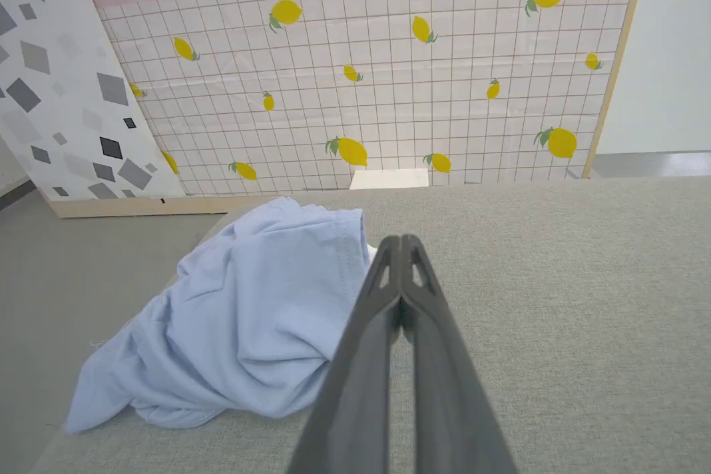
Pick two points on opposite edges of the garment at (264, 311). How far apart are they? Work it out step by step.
Physical size ~ 20.7 cm
Opposite edges: (158, 425), (360, 210)
Apparent size = sqrt((360 - 158)**2 + (425 - 210)**2) = 295 px
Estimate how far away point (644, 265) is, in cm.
29.2
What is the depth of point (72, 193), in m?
1.09
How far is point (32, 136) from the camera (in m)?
0.95
